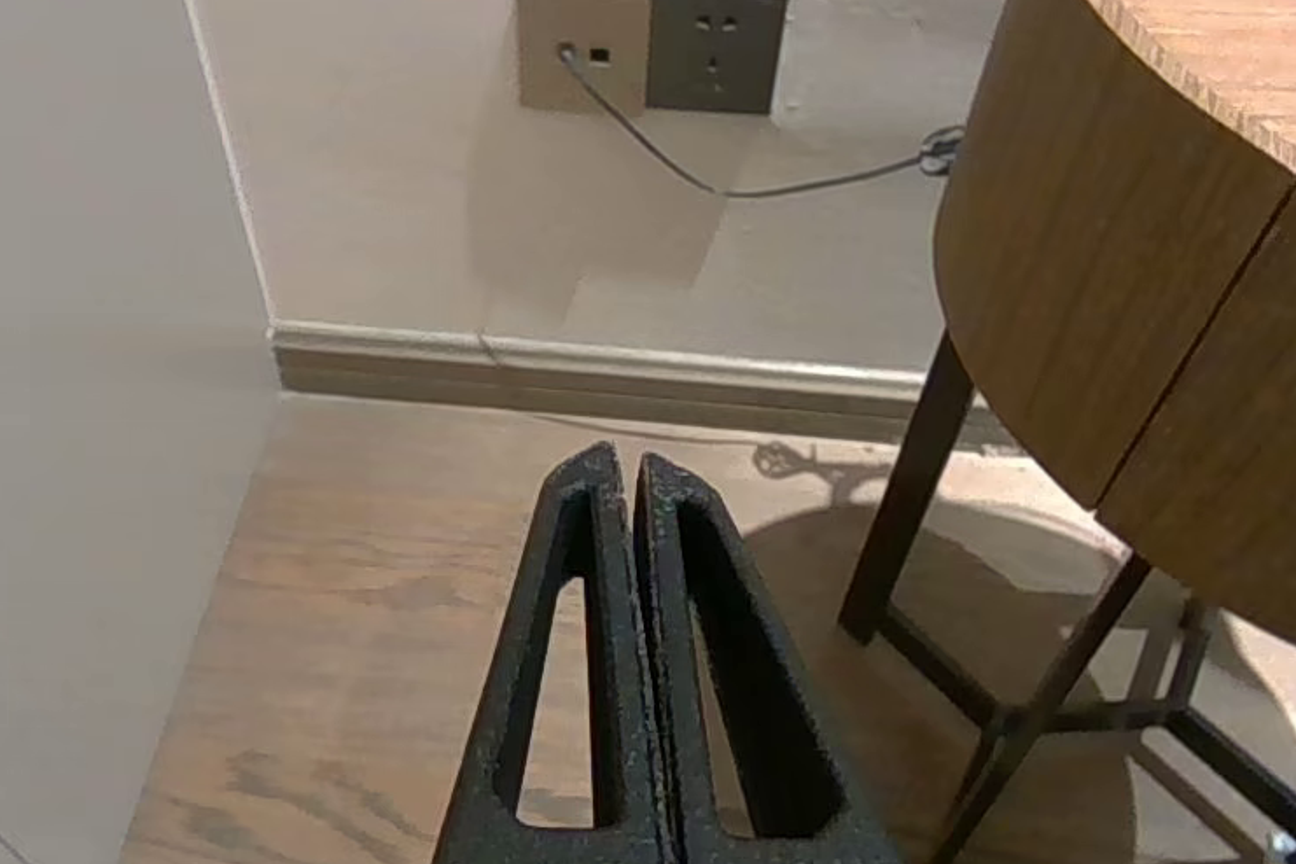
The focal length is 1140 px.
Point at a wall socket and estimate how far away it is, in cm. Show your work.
Position in the image: (717, 46)
Edges: (649, 43), (780, 51)
Size in pixels = √((780 − 649)² + (51 − 43)²) = 131 px
Real size ≈ 8.8 cm
Depth = focal length × real size / size in pixels = 1140 × 8.8 / 131 = 76.6 cm
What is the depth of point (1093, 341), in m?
0.389
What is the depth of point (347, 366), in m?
1.057
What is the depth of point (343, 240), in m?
0.942
